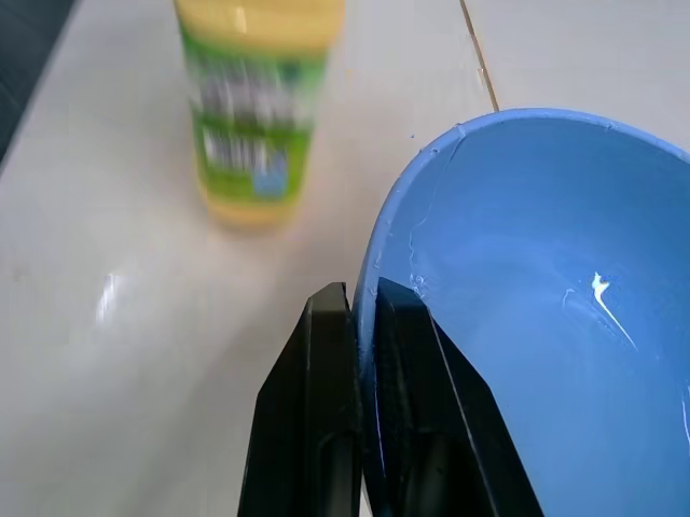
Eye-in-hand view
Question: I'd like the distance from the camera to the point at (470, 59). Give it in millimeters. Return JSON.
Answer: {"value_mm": 336}

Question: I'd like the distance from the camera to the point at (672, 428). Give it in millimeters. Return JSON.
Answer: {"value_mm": 145}

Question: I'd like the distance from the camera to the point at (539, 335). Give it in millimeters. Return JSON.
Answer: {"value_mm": 148}

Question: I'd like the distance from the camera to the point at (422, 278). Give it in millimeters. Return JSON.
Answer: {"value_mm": 135}

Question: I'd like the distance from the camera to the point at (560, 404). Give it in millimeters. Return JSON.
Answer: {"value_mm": 143}

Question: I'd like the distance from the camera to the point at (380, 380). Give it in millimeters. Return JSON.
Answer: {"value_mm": 74}

